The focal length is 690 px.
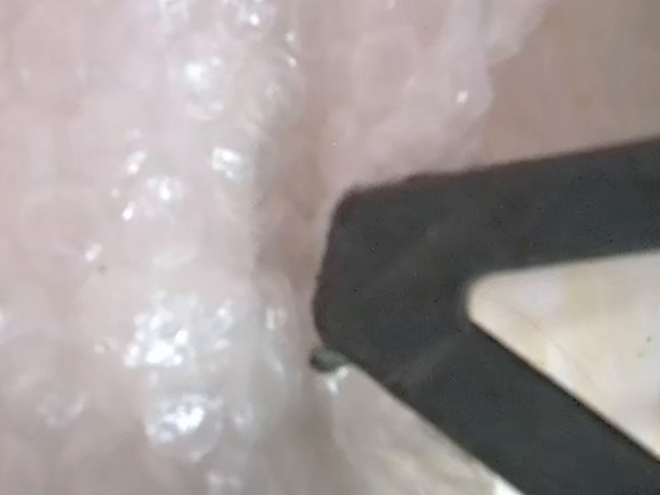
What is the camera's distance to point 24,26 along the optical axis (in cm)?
6.9

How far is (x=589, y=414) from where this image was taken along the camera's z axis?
69mm

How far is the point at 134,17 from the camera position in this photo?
0.235 feet

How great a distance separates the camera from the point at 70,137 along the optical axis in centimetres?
6.9

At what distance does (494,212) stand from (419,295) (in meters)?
0.011

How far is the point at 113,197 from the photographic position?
71 mm

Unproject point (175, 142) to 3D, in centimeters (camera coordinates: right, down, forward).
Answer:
(-1.7, -1.1, 7.4)

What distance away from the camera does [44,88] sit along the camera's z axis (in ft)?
0.226

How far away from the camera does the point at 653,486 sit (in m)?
0.067

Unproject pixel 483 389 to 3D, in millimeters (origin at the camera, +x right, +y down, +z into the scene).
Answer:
(15, 13, 72)

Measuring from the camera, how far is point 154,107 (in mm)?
72

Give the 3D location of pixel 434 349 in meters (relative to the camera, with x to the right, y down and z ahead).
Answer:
(0.010, 0.010, 0.073)

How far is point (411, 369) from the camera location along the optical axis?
2.88 inches
